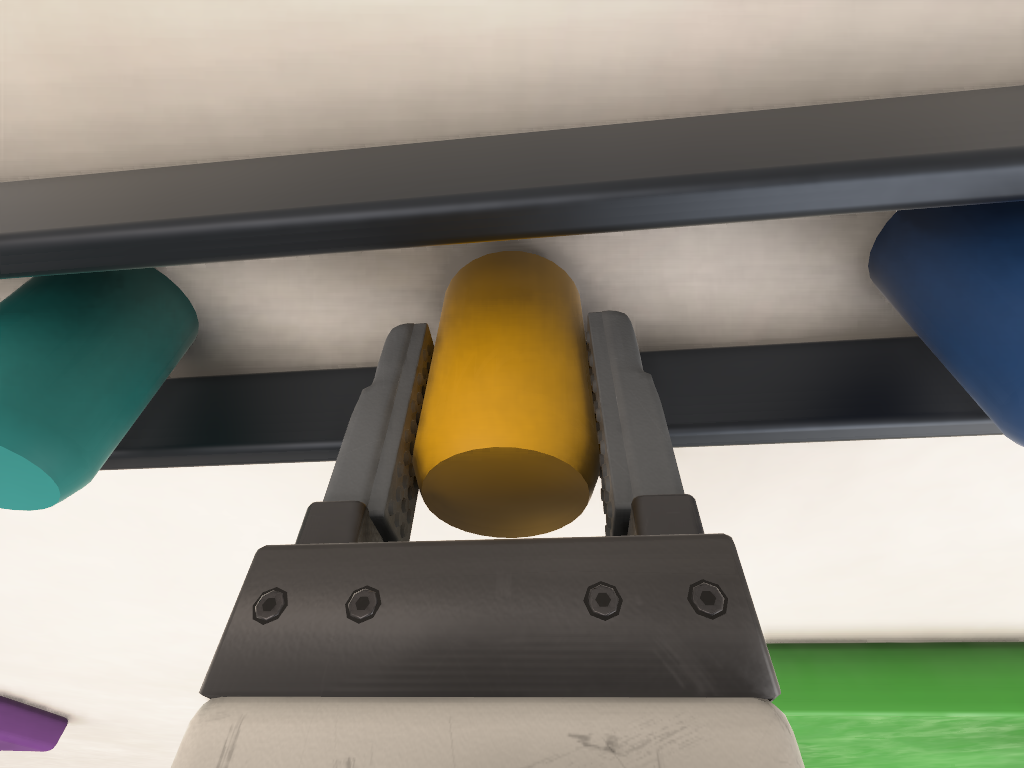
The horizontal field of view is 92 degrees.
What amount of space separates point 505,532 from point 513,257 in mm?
68

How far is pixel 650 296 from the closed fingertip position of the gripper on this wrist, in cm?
4.7

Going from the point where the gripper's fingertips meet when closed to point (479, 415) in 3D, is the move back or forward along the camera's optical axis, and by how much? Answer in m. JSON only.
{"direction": "back", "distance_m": 0.039}

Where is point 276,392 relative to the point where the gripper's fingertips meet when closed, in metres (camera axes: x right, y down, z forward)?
(-0.077, 0.014, 0.033)

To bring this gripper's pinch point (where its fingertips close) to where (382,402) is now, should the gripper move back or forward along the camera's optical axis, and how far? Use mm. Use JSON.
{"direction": "back", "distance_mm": 25}

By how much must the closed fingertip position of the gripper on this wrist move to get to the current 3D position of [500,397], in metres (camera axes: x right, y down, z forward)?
(-0.002, 0.014, -0.037)

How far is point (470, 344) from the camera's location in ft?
0.347

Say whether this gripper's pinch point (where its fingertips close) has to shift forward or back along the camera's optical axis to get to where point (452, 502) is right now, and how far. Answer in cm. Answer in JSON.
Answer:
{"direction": "back", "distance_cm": 2.8}

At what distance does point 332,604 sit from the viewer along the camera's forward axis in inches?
2.59

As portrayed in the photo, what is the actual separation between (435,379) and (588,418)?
0.034 metres

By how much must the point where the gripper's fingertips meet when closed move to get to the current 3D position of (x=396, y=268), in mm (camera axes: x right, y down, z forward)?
(-33, -22, 12)

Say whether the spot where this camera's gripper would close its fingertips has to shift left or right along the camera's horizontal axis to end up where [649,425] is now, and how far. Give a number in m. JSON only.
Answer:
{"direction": "right", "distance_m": 0.027}

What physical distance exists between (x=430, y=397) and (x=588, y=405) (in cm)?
3.3

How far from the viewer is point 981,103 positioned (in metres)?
0.099

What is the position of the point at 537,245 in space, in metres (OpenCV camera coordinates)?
(0.007, -0.038, 0.135)

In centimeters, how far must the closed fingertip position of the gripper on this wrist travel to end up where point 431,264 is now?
3.4

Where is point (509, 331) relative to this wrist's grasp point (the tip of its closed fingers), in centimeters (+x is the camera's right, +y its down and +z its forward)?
(0.0, 0.0, -2.4)

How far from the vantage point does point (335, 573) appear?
0.069 m

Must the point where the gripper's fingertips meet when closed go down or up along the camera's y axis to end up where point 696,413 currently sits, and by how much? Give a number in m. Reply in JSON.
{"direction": "down", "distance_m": 0.020}

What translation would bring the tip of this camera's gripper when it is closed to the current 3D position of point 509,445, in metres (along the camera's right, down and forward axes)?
(0.000, 0.022, -0.042)
